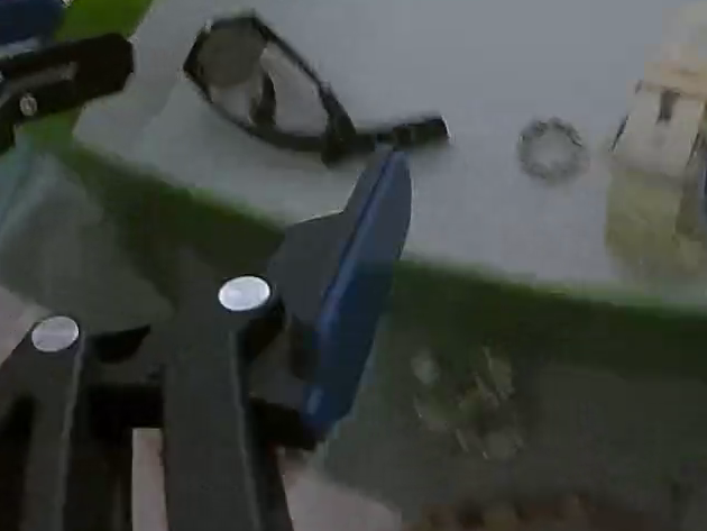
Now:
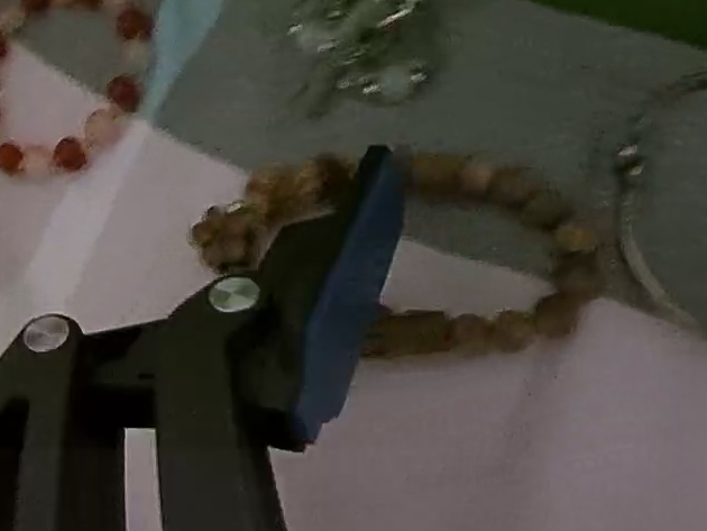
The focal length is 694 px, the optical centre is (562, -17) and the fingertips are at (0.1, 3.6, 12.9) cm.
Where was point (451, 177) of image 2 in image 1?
[551, 508]
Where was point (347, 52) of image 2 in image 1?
[463, 430]
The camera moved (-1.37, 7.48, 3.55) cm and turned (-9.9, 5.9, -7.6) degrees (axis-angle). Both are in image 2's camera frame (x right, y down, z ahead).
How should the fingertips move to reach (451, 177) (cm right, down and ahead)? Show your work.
Same point in image 1: (551, 508)
Lens distortion: too large to triangulate
Depth ≈ 13.2 cm
Right of the camera = (x - centre x) · depth / focal length = (451 - 562) · 13.2 / 694 = -2.1 cm
Down from the camera = (y - centre y) · depth / focal length = (177 - (-17)) · 13.2 / 694 = 3.7 cm
Offset = (right, down, depth) - fingertips = (-2.1, 3.7, 13.2) - (0.1, 3.6, 12.9) = (-2.2, 0.1, 0.3) cm
Is that point where the fingertips would close? maybe
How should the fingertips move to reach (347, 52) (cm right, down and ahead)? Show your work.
Same point in image 1: (463, 430)
Lens distortion: too large to triangulate
Depth ≈ 14.5 cm
Right of the camera ≈ -4.7 cm
Down from the camera ≈ 1.5 cm
Offset = (right, down, depth) - fingertips = (-4.7, 1.5, 14.5) - (0.1, 3.6, 12.9) = (-4.8, -2.1, 1.6) cm
Is that point where the fingertips would close? no
